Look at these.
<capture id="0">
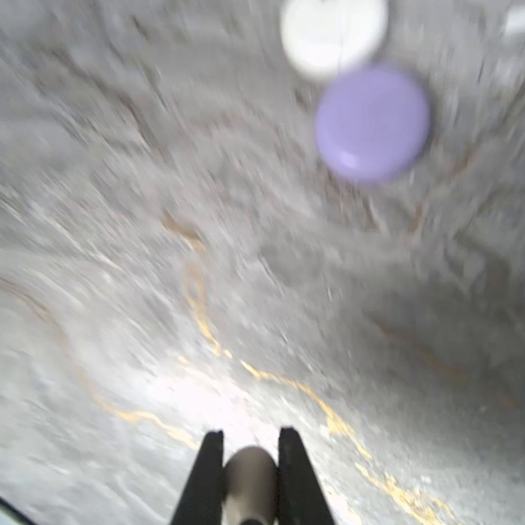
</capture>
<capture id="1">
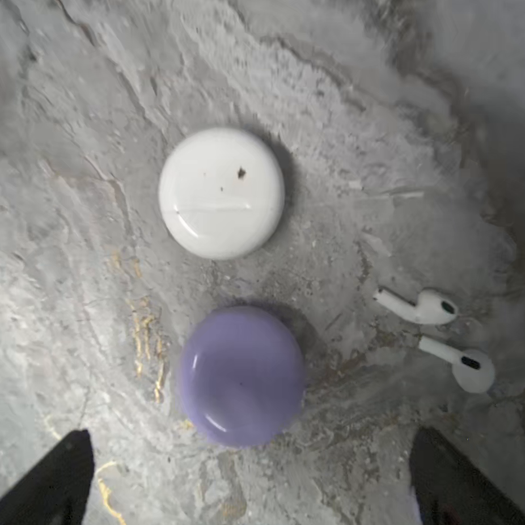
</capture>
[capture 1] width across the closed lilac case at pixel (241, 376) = 4.9 cm
